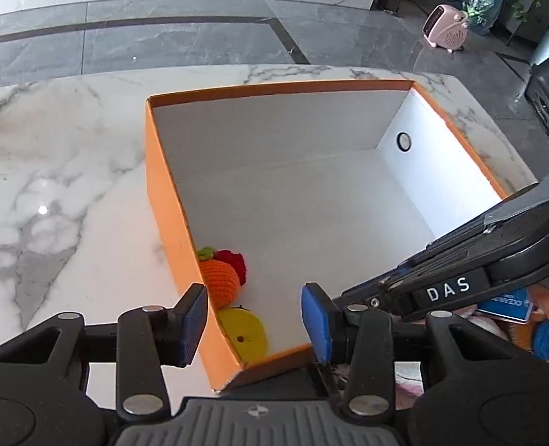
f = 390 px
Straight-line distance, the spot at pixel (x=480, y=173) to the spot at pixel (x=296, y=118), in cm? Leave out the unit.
19.6
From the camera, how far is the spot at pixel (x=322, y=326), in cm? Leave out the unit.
10.6
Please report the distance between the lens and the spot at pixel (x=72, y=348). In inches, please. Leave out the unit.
3.0
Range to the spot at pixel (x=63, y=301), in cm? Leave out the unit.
29.1
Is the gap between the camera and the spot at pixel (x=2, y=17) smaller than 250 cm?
yes
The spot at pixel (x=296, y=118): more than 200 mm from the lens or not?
yes
